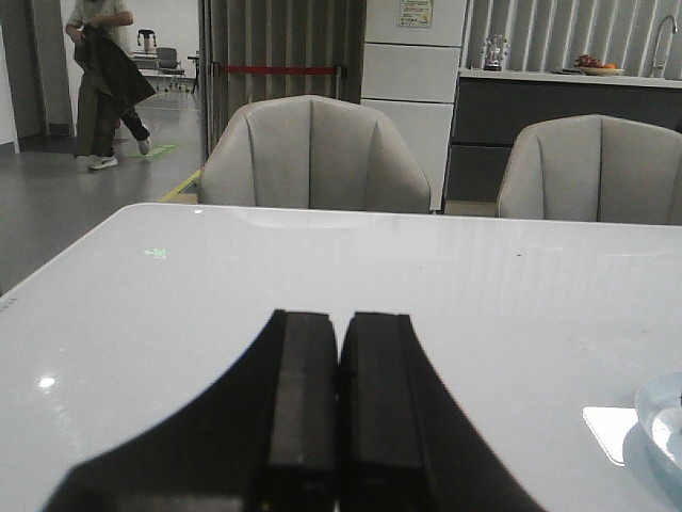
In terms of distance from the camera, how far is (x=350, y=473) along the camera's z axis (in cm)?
7.2

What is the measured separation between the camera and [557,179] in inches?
42.12

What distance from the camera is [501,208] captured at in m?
1.002

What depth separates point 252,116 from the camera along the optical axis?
111.7cm

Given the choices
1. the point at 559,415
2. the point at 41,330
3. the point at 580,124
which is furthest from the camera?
the point at 580,124

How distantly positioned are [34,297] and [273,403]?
59.3cm

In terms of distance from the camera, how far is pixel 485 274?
686 mm

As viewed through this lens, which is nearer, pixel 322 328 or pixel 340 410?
pixel 340 410

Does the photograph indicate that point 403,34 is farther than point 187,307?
Yes

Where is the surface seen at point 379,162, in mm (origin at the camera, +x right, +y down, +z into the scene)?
(82, -150, 1122)

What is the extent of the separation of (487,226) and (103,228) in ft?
2.007

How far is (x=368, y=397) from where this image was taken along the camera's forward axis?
8.5cm

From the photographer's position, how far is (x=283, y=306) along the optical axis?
1.881ft

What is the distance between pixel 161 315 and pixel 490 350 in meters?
0.336

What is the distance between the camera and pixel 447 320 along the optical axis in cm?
56.0

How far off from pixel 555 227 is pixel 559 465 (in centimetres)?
59.0

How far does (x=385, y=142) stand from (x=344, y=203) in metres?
0.159

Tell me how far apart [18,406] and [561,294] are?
563 millimetres

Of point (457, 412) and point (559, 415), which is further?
point (559, 415)

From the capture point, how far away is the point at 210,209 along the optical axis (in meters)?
0.910

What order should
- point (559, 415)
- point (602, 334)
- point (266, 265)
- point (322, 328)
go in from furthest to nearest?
point (266, 265) → point (602, 334) → point (559, 415) → point (322, 328)

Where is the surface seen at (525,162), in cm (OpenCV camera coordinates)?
(36.7, -13.9, 104.8)

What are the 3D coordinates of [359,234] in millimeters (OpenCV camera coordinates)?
(28, 3, 820)
